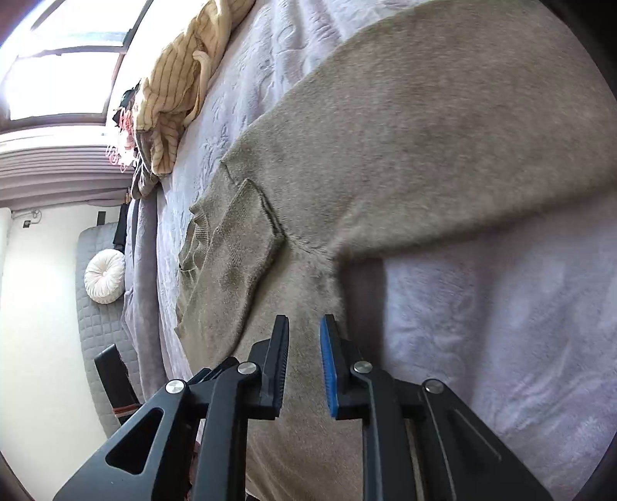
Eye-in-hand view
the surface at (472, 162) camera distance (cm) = 7.2
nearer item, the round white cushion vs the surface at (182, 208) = surface at (182, 208)
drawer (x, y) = not found
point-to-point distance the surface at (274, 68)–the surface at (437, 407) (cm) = 26.9
